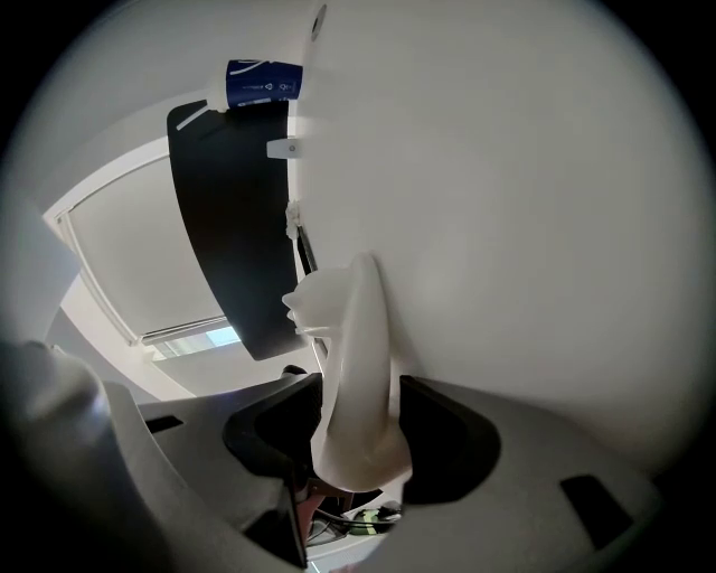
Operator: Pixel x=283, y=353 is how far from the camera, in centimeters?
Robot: 64.4
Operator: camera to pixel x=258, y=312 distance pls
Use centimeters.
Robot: 47.3
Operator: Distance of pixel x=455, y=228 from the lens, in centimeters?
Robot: 6.2
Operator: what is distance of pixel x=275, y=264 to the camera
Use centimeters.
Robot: 41.1
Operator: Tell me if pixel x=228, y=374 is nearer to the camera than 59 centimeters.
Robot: No
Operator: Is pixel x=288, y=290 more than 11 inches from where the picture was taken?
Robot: Yes
